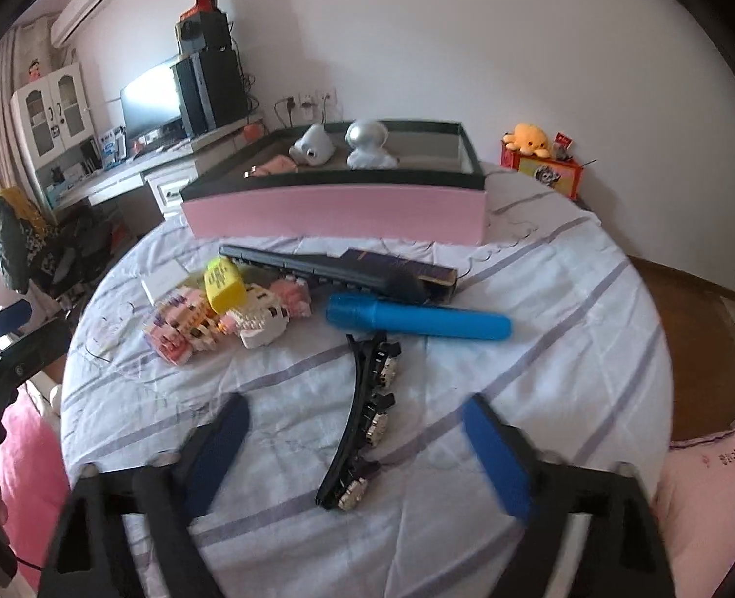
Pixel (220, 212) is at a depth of 24.6 cm.
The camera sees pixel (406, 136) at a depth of 37.2 cm.
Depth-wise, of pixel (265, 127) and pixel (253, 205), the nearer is pixel (253, 205).
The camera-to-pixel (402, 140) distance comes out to 37.7 cm.
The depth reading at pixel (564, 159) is 94.7 cm.
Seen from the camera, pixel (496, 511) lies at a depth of 8.7 cm.
